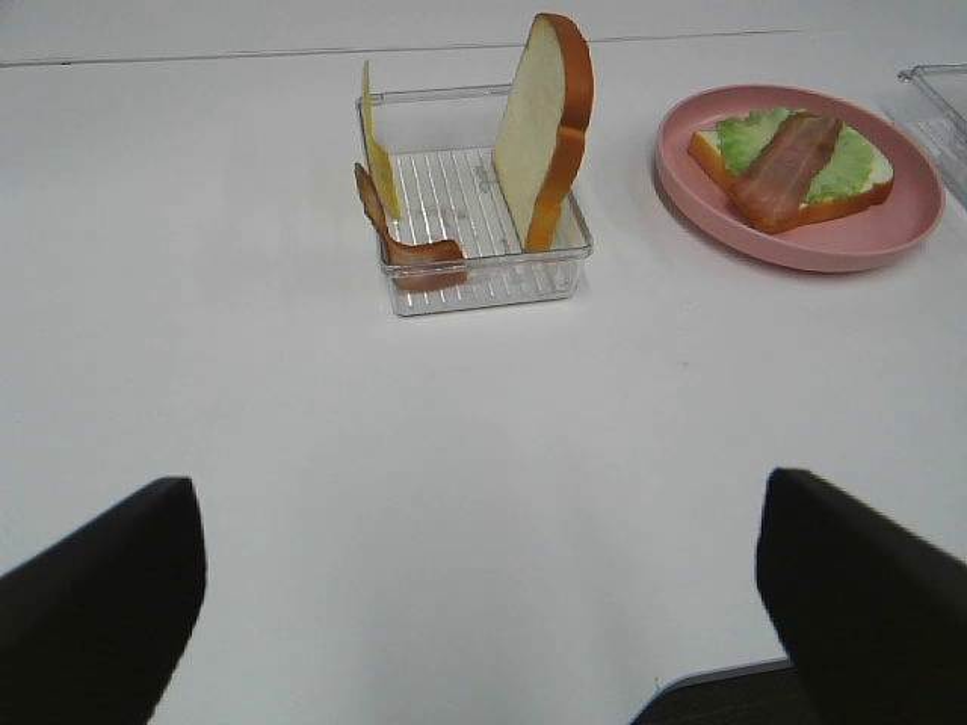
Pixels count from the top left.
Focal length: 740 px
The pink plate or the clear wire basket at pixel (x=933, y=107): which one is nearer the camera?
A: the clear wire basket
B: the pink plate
B
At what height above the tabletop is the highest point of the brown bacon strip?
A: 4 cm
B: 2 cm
A
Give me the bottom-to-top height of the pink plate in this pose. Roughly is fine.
3 cm
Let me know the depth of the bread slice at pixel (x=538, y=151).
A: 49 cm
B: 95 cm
A
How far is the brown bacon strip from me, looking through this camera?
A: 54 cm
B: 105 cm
A
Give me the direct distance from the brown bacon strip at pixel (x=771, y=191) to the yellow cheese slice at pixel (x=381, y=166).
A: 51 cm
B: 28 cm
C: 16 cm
B
